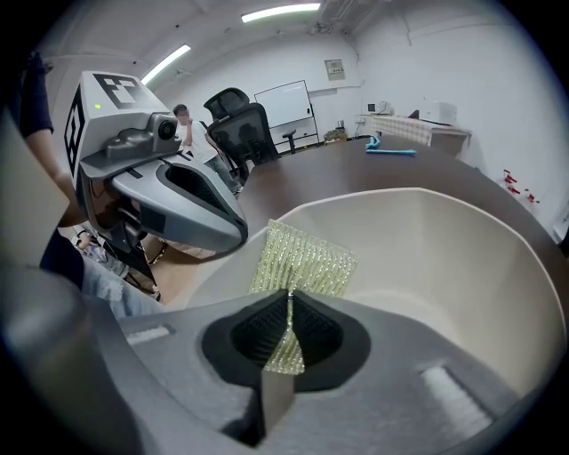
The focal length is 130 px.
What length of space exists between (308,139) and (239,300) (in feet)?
13.735

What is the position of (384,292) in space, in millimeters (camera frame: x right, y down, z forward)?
(109, 77, 122)

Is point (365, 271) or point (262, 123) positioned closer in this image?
point (365, 271)

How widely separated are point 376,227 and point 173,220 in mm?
171

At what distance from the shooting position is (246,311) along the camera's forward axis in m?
0.066

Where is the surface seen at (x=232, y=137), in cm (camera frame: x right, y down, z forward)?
(-42.7, -68.3, 91.5)

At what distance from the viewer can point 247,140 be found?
948mm

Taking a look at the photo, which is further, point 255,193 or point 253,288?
point 255,193

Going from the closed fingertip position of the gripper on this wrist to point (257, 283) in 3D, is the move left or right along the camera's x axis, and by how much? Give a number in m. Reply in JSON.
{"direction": "left", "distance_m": 0.021}

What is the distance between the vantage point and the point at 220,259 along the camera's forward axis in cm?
10.5

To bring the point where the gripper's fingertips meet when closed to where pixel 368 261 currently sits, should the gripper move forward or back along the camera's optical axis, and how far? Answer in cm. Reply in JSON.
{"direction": "forward", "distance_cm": 2.6}

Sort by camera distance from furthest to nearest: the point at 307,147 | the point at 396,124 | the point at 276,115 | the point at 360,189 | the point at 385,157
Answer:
the point at 307,147 > the point at 276,115 > the point at 396,124 > the point at 385,157 > the point at 360,189

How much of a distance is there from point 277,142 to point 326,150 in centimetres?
346.5

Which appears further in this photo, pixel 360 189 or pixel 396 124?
pixel 396 124

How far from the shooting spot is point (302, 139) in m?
3.401

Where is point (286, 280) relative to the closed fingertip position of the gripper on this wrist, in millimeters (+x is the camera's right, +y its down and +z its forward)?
(7, -2, 10)

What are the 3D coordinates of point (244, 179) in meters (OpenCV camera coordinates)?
(-0.422, -0.437, 1.268)

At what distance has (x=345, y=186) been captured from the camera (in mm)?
308

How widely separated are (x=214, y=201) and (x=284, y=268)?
0.279ft

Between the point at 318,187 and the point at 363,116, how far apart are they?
4.641 metres

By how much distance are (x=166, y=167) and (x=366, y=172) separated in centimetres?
41.1

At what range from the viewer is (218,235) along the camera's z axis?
9.0cm

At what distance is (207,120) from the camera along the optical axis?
9.691 feet

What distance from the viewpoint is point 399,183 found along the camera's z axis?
0.256 metres

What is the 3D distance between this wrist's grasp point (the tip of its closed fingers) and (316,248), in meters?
0.048

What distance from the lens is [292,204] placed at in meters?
0.312

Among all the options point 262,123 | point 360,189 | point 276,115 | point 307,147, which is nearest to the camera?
point 360,189
